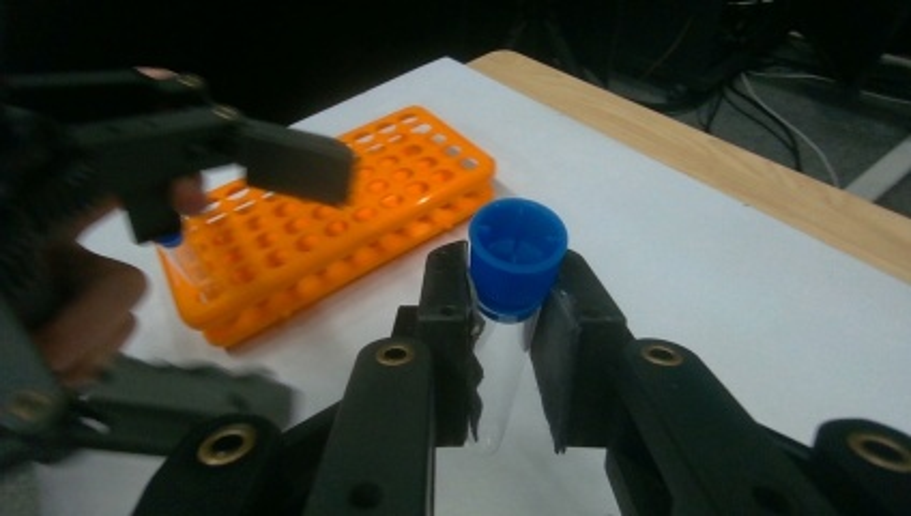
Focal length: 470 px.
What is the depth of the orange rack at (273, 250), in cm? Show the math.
Real size ≈ 23.8 cm
Edges: (174, 295), (463, 138)
Size in pixels = √((463 - 174)² + (295 - 138)²) = 329 px
Depth = focal length × real size / size in pixels = 470 × 23.8 / 329 = 34.0 cm
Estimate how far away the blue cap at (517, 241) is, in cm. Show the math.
Real size ≈ 2.2 cm
Edges: (517, 198), (517, 319)
Size in pixels = 319 - 198 = 121 px
Depth = focal length × real size / size in pixels = 470 × 2.2 / 121 = 8.5 cm
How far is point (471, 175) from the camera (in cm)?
35.3
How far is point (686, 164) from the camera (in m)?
0.443
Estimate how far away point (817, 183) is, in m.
0.409
